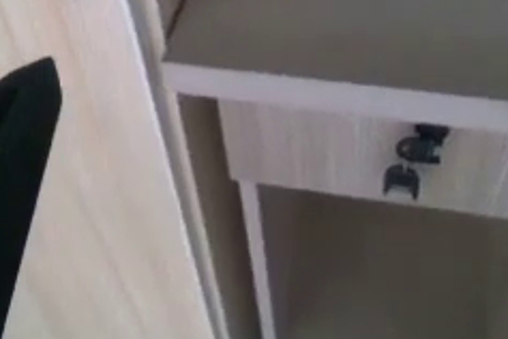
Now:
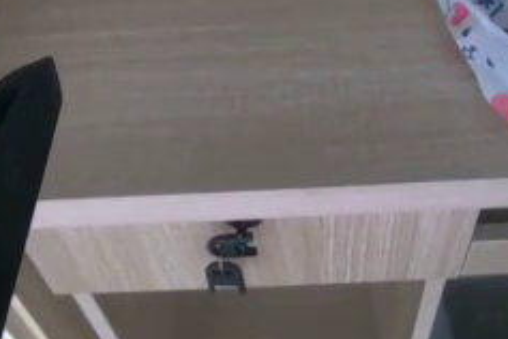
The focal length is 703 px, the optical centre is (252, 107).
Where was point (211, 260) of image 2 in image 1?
[393, 163]
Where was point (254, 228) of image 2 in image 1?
[443, 136]
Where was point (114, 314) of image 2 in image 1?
[268, 213]
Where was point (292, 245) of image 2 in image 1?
[466, 166]
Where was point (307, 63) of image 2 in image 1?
out of view
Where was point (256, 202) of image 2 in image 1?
[454, 108]
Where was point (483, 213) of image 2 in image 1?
out of view
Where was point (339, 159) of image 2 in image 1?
out of view
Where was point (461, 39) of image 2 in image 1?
out of view
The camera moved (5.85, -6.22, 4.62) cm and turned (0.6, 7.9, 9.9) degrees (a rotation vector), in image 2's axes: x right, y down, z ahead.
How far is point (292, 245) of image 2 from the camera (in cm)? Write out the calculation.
Match in image 1: (466, 166)
Lens distortion: small
Without the rotation = (466, 166) rotated by (-0.6, -7.9, -9.9) degrees = (372, 143)
Shift in y = 143 − 245 = -102 px
Pixels from centre = 143 − 107 = 36 px
Depth = (focal length × move down − pixels from centre × move ahead) / shift = (703 × (-6.22) − 36 × 4.62) / (-102) = (-4372.66 − 166.32) / (-102) = -4538.98 / (-102) = 44.5 cm
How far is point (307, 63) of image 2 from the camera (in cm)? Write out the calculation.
Match in image 1: out of view, so can't triangulate
Estimated depth ≈ 42.7 cm
